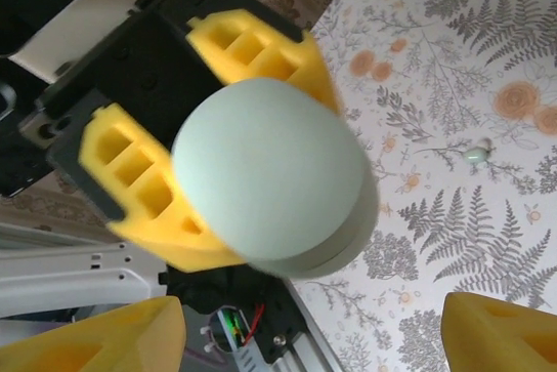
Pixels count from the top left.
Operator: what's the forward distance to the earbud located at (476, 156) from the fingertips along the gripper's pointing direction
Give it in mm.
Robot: About 285mm.
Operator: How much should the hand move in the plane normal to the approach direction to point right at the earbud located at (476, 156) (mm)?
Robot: The gripper should go 166mm right and 90mm down.
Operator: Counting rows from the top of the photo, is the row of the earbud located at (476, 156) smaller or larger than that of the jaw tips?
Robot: The row number is smaller for the earbud located at (476, 156).
